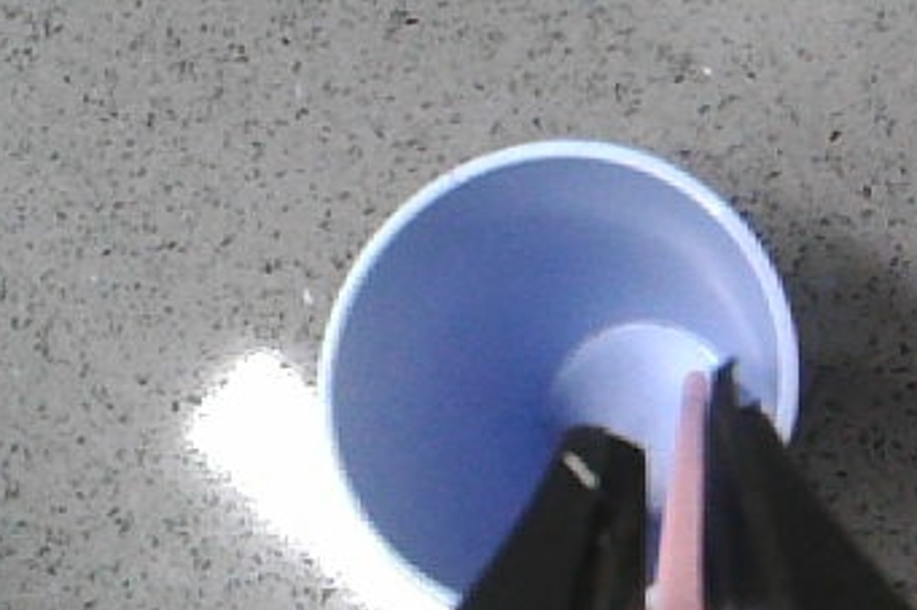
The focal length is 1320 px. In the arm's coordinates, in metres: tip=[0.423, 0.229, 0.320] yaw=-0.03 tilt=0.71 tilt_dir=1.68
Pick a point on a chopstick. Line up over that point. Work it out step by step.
Chopstick: at (681, 554)
Spot straight below the gripper: (782, 587)
Offset right in the image: about 0.001 m
Offset up in the image: about -0.003 m
Image right, in the arm's axes = (cos(yaw), sin(yaw)) = (cos(-0.03), sin(-0.03)) = (1.000, -0.030)
Image up, in the arm's axes = (-sin(yaw), cos(yaw)) = (0.030, 1.000)
Move = offset right * image right + offset up * image up = 0.001 * (1.000, -0.030) + (-0.003) * (0.030, 1.000) = (0.001, -0.003) m
Target = tip + move = (0.423, 0.229) + (0.001, -0.003) = (0.424, 0.226) m
Distance to move = sqrt(0.001^2 + (-0.003)^2) = 0.003 m
Already lined up (within 0.02 m)? 0.003 < 0.02, so yes
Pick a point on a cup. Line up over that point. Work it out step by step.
Cup: at (493, 356)
Spot straight below the gripper: (782, 587)
Offset right in the image: about -0.055 m
Offset up in the image: about 0.045 m
Image right, in the arm's axes = (cos(yaw), sin(yaw)) = (cos(-0.03), sin(-0.03)) = (1.000, -0.030)
Image up, in the arm's axes = (-sin(yaw), cos(yaw)) = (0.030, 1.000)
Move = offset right * image right + offset up * image up = -0.055 * (1.000, -0.030) + 0.045 * (0.030, 1.000) = (-0.054, 0.047) m
Target = tip + move = (0.423, 0.229) + (-0.054, 0.047) = (0.369, 0.276) m
Distance to move = sqrt((-0.054)^2 + 0.047^2) = 0.072 m
Already lined up (within 0.02 m)? 0.072 >= 0.02, so no
